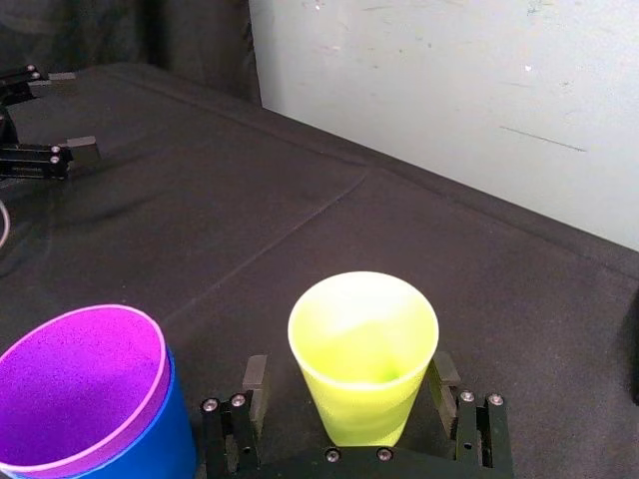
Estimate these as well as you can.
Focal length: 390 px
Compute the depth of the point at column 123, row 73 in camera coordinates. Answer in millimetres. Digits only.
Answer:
668
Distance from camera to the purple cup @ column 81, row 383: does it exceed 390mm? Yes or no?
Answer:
No
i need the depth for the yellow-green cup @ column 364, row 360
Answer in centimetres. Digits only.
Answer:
21.3
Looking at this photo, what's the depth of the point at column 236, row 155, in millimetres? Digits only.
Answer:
450
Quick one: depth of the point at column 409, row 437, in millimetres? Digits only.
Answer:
212
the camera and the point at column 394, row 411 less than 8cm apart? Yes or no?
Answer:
No
